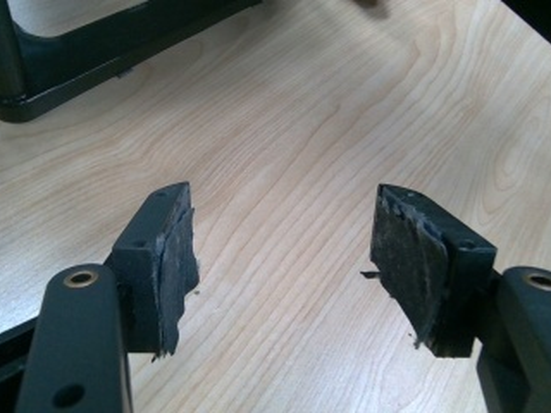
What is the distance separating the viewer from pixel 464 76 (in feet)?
1.160

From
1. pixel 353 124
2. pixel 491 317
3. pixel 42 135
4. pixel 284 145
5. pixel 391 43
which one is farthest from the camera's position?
pixel 391 43

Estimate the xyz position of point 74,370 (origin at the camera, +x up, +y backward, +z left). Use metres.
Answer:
(-0.022, -0.048, 0.027)

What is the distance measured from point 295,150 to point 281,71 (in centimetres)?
6.6

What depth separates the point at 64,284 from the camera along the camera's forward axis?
0.064 meters

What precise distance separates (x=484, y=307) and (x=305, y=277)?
13.0 centimetres

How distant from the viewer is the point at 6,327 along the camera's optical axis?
5.44 inches

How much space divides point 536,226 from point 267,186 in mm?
220

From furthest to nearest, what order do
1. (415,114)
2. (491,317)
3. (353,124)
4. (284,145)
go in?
(415,114)
(353,124)
(284,145)
(491,317)

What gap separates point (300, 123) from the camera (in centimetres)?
24.8

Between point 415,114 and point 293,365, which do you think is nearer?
point 293,365

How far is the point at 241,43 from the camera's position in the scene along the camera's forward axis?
259 millimetres

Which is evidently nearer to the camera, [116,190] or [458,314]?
[458,314]

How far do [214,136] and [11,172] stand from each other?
105 mm

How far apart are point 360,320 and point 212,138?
5.13 inches

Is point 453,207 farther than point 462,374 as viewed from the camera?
Yes

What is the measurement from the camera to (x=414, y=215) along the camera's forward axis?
0.287 ft

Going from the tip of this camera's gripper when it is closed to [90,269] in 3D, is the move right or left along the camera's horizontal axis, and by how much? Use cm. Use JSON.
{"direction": "left", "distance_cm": 3.6}

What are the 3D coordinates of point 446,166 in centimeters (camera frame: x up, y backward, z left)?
(3.0, -28.8, -12.7)

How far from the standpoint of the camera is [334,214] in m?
0.227

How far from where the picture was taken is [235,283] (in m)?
0.184

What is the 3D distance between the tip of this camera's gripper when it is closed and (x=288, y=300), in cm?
9.2

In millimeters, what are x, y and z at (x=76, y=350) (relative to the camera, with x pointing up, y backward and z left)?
(-20, -51, 28)

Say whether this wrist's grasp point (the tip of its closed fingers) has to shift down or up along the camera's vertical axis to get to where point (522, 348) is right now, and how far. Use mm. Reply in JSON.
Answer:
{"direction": "down", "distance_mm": 20}

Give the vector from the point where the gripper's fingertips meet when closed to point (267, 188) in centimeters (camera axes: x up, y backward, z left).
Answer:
(1.2, -10.4, 0.6)

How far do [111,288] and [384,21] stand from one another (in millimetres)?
355

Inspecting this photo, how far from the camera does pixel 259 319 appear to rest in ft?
0.594
